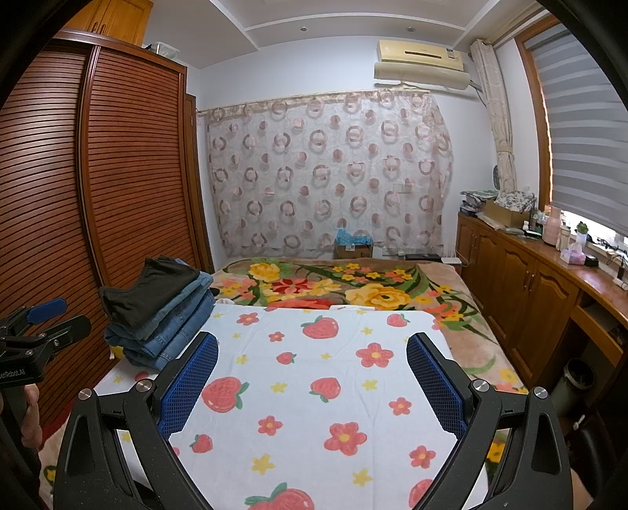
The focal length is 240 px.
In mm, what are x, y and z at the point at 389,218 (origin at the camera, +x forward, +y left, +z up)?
(2160, -710, 496)

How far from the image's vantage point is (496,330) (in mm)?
1458

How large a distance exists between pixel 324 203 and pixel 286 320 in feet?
5.74

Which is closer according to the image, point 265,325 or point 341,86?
point 265,325

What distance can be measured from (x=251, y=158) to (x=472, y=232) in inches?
80.62

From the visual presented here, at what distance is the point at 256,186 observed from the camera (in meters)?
2.24

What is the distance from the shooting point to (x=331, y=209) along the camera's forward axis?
2229 mm

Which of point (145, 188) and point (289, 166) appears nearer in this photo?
point (145, 188)

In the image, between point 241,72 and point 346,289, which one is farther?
point 241,72

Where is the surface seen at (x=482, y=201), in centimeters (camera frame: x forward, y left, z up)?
(169.7, -141.9, 60.0)

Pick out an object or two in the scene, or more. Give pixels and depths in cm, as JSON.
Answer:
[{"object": "sheet", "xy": [314, 353], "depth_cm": 52.4}]

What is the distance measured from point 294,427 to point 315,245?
2.08 m

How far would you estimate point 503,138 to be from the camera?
4.723 ft

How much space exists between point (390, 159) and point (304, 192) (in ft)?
2.68

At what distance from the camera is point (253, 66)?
1772 mm

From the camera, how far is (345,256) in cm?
211.4

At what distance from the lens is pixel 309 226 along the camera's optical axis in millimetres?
2316

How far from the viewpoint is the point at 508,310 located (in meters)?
1.32
